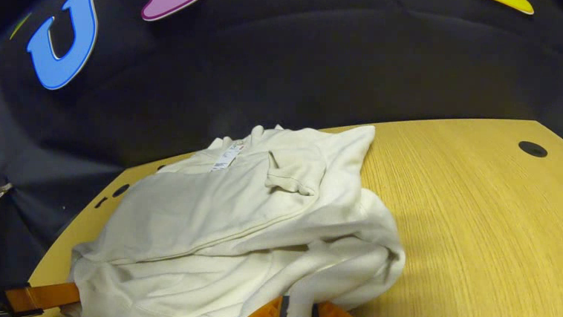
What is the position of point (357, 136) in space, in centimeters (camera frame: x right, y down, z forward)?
(11.2, -3.9, 34.1)

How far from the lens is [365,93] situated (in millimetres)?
387

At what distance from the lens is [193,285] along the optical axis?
178 mm

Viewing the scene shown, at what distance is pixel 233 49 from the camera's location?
350mm

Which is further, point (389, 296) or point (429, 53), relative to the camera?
point (429, 53)

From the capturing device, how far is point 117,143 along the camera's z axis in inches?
21.51

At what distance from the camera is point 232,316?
0.452 ft

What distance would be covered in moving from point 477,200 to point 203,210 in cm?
32.8

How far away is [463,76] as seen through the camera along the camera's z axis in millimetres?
306

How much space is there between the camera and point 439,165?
0.262m

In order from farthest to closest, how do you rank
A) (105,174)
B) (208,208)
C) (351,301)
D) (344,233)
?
(105,174) → (208,208) → (344,233) → (351,301)

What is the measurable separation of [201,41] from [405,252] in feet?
1.404

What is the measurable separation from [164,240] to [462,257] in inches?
12.50

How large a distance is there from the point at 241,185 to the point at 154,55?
1.044 ft

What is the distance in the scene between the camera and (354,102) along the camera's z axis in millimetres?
405

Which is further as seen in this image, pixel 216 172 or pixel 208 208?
pixel 216 172

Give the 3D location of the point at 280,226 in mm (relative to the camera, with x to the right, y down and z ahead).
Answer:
(-1, 74, 218)

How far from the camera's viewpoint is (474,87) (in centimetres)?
31.2

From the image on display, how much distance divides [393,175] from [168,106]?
441 mm

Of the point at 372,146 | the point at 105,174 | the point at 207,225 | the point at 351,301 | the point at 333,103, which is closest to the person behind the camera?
the point at 351,301

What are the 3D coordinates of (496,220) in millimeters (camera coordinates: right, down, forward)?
(211, 57, 155)

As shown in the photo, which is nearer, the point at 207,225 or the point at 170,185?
the point at 207,225

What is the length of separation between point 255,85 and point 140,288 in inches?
15.09
